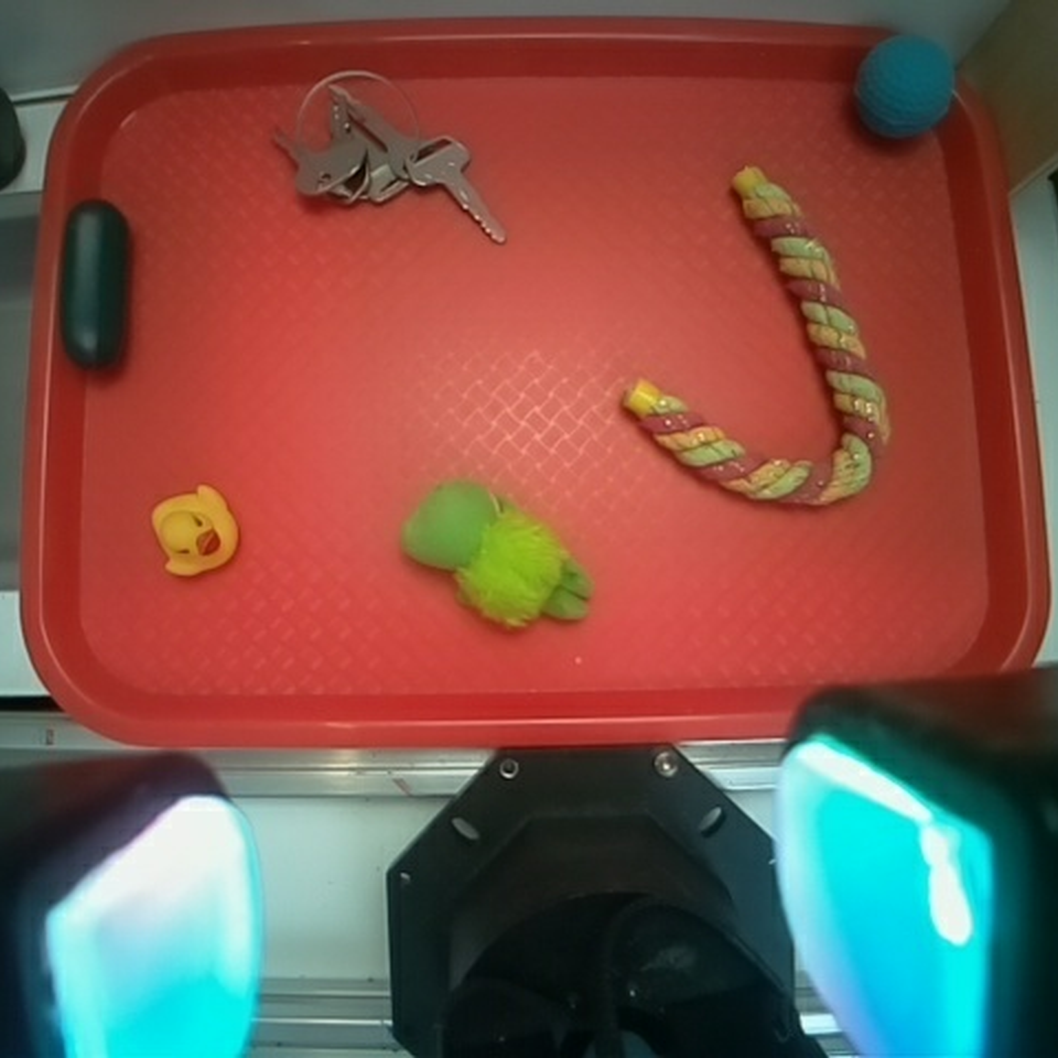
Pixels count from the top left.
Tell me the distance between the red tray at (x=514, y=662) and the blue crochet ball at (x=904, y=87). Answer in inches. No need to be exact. ~11 in.
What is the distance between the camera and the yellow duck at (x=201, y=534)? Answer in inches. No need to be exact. ~11 in.
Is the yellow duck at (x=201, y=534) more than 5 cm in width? No.
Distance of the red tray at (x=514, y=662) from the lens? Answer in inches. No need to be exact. ~11 in.
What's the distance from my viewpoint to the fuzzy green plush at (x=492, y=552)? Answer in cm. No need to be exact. ~27 cm.
